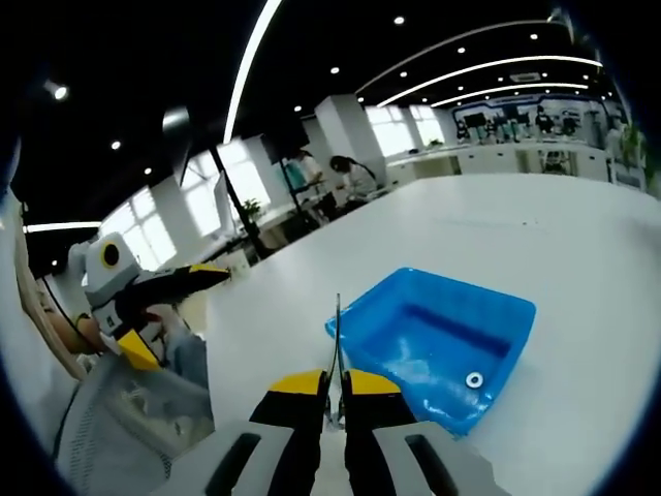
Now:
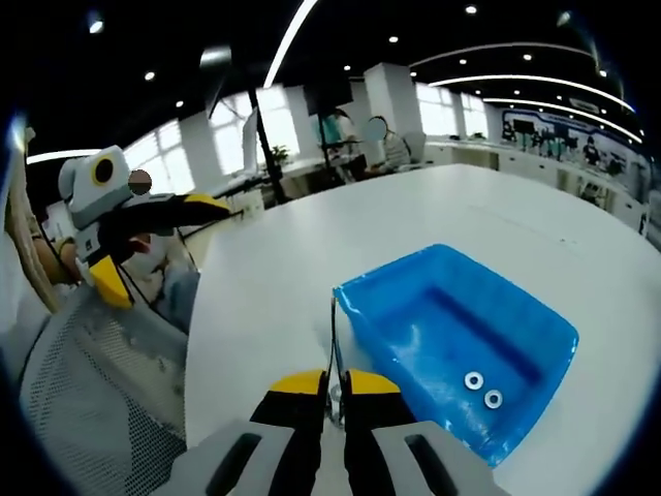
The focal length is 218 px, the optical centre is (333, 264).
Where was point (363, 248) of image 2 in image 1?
[344, 285]
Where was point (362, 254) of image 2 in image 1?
[344, 291]
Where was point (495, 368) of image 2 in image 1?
[471, 355]
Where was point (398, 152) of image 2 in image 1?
[363, 182]
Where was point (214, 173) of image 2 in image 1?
[192, 235]
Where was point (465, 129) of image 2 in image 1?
[421, 140]
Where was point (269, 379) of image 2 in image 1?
hidden
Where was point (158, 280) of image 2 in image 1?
[160, 348]
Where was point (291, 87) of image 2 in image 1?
[250, 138]
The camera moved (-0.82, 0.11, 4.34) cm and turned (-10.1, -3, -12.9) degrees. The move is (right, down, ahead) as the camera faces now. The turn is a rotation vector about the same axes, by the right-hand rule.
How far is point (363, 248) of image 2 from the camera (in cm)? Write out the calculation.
Same point in image 1: (344, 285)
Lens distortion: small
With the camera's turn undone = (344, 285) rotated by (10.1, 3, 12.9) degrees = (355, 250)
Parallax in x = 355 - 363 = -8 px, too small to triangulate
Estimated depth ~ 33.2 cm
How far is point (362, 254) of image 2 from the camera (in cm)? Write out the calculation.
Same point in image 1: (344, 291)
Lens distortion: small
With the camera's turn undone = (344, 291) rotated by (10.1, 3, 12.9) degrees = (353, 256)
Parallax in x = 353 - 362 = -9 px, too small to triangulate
Estimated depth ~ 31.6 cm
